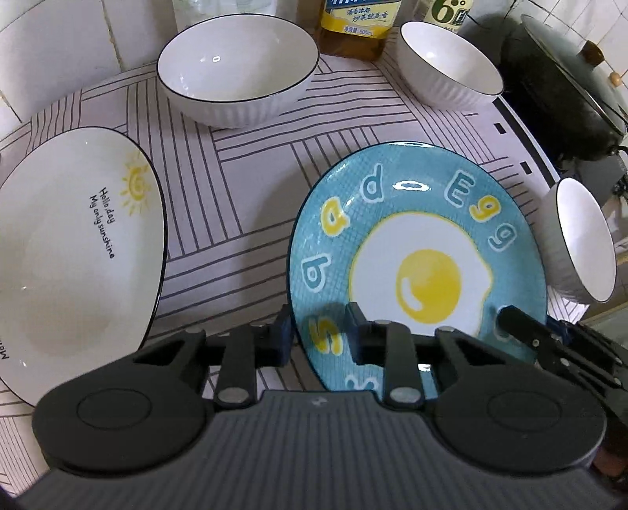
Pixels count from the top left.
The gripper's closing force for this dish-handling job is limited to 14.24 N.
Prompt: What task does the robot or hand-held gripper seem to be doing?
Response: It seems to be reaching in to handle or arrange dishes on the table.

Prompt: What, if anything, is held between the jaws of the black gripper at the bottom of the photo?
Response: Nothing clearly held

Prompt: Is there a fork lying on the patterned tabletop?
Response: No, there is no fork on the tabletop.

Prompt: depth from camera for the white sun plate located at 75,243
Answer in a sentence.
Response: The white sun plate located at 75,243 lies at roughly 15.9 cm from the camera.

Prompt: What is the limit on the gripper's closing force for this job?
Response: 14.24 N

